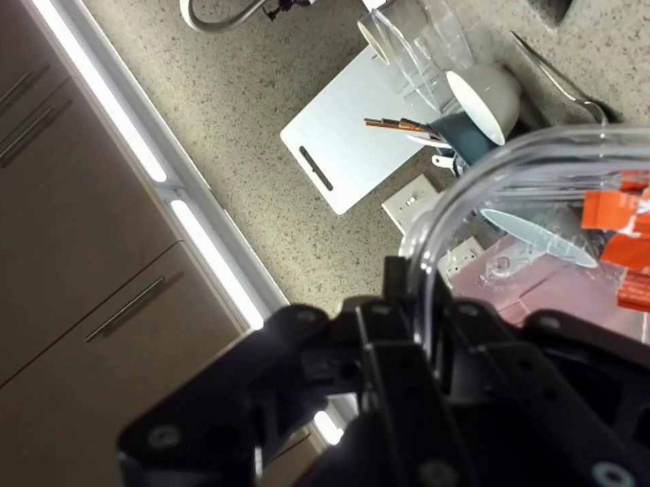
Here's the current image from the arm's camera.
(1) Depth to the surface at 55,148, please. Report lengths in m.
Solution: 0.911
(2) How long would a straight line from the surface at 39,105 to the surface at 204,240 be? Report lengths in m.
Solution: 0.387
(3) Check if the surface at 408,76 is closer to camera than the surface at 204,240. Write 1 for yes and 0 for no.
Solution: 1
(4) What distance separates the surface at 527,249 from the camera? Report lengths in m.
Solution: 0.677
